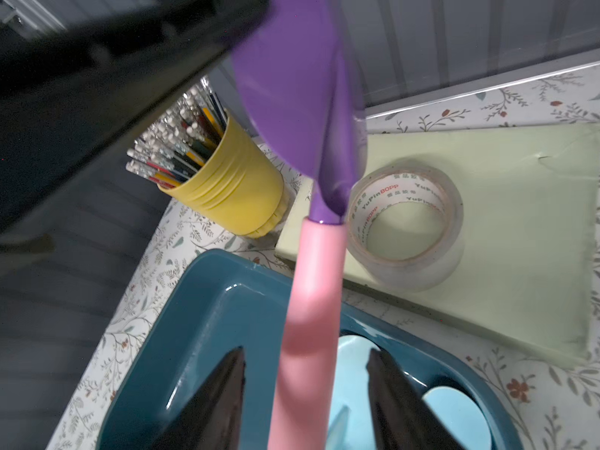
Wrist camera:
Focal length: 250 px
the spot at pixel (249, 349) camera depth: 31.2 centimeters
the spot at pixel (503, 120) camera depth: 27.8 centimeters
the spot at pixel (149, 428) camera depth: 31.4 centimeters
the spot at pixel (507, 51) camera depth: 30.9 centimeters
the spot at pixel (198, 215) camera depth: 51.9 centimeters
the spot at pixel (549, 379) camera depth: 17.8 centimeters
